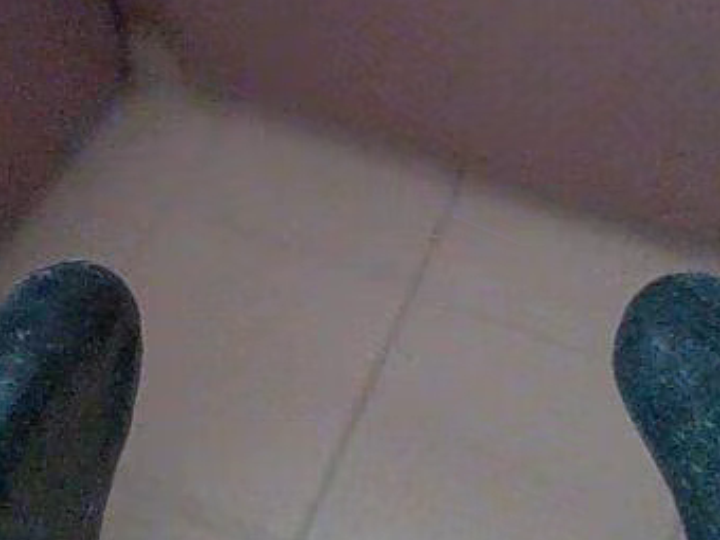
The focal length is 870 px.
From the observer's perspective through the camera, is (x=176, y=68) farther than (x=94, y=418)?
Yes

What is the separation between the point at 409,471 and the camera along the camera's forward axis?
76.9 cm

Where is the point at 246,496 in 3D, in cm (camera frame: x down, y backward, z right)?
(20.0, -76.1, -10.1)

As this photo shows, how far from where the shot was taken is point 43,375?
7.4cm

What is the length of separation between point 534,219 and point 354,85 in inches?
9.05

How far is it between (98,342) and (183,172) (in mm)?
863

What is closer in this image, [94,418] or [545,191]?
[94,418]

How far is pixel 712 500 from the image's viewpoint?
0.275ft

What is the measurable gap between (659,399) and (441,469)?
0.693 m

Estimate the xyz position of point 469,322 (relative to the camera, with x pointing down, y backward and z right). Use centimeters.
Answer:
(5.0, -83.7, 10.5)

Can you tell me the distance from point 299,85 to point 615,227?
0.360 m

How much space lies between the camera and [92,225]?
2.950 feet

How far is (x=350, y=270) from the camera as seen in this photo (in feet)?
2.830

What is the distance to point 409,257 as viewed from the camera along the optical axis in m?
0.869

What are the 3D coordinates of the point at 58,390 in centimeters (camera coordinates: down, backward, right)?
(1.1, -7.5, -2.7)

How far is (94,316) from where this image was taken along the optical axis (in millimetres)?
88

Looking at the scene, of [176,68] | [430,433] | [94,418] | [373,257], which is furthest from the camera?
[176,68]

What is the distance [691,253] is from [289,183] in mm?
414

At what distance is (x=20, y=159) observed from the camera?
82.6cm

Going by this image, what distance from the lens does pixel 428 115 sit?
87.5 centimetres

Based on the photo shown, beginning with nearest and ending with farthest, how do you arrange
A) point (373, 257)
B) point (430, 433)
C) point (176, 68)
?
point (430, 433)
point (373, 257)
point (176, 68)

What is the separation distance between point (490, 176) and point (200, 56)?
346 mm
